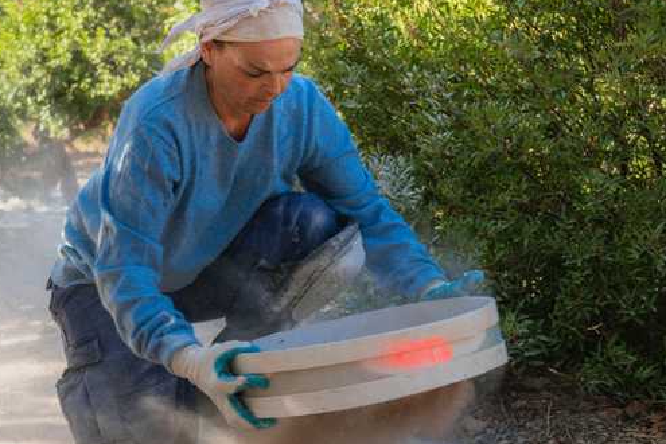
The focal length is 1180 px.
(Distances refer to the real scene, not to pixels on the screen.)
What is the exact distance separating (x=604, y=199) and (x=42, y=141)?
23.5 ft

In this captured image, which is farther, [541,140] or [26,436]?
[26,436]

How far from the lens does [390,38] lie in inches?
170

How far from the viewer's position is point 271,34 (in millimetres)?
3048

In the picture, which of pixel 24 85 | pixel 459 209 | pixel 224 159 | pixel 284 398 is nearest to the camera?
pixel 284 398

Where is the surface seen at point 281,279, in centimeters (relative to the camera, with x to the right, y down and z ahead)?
(-15, 17, 357)

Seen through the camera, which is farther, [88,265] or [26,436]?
[26,436]

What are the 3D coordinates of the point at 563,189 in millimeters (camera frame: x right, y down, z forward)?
(730, -105, 3748)

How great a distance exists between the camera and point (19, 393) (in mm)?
4991

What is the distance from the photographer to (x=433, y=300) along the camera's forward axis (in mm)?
3135

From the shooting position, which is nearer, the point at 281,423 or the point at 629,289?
the point at 281,423

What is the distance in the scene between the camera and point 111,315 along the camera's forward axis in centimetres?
327

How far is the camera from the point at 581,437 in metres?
3.56

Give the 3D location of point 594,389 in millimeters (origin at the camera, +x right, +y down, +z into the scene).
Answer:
(825, 529, 3756)

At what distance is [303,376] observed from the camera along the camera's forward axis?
260 centimetres

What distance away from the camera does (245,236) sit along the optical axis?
356 centimetres

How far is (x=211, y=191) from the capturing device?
3.35 m

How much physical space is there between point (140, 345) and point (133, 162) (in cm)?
48

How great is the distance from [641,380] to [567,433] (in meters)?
0.28

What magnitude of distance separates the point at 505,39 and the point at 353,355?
1.46 meters

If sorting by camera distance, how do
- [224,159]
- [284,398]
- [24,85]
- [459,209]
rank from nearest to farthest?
[284,398] < [224,159] < [459,209] < [24,85]

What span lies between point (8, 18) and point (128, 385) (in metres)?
7.08

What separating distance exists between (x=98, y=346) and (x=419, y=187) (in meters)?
1.26
